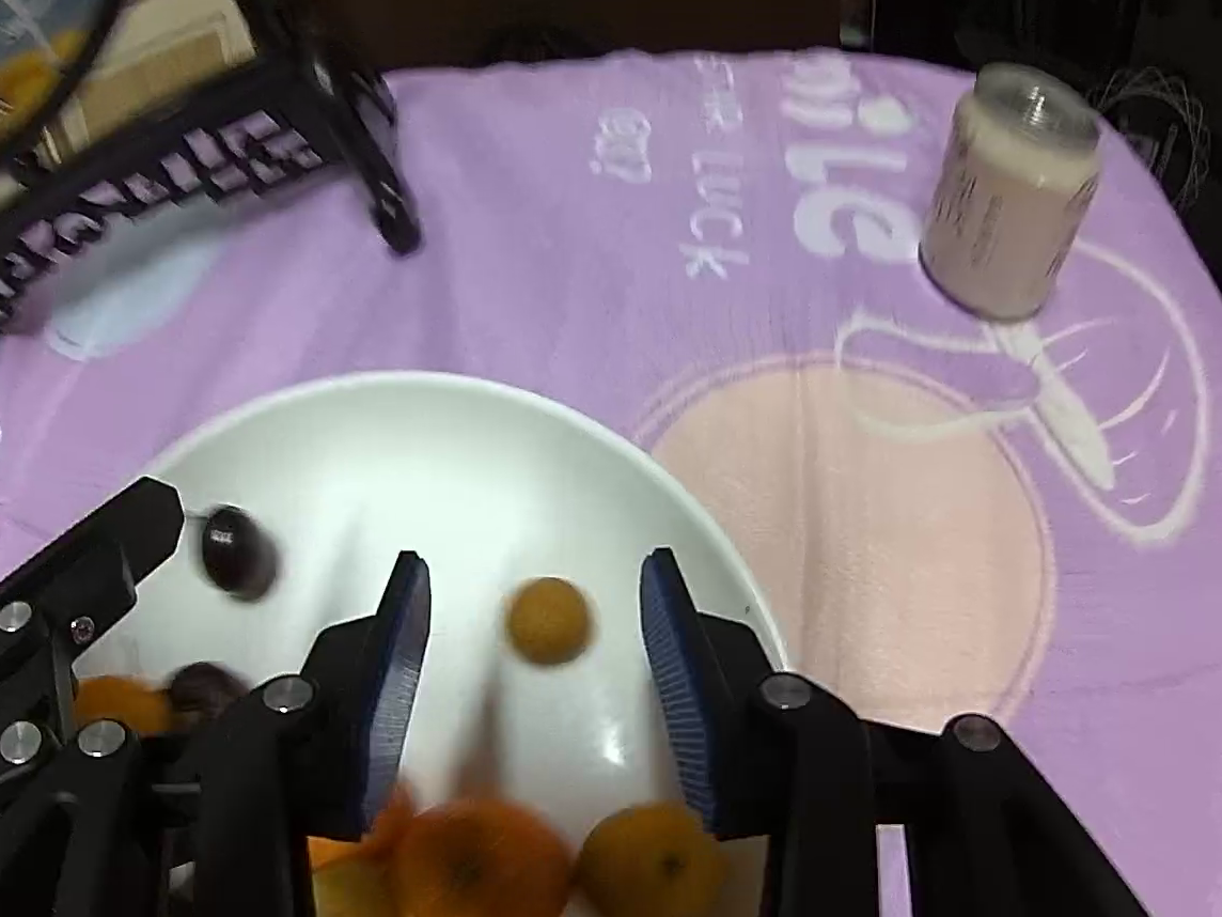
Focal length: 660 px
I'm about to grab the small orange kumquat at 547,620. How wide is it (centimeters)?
~2.6 cm
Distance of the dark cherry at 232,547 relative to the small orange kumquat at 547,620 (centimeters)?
~11.0 cm
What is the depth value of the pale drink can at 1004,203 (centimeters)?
~18.6 cm
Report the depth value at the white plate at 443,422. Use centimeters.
~21.4 cm
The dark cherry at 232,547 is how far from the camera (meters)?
~0.201 m
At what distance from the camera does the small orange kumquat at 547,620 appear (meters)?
~0.176 m
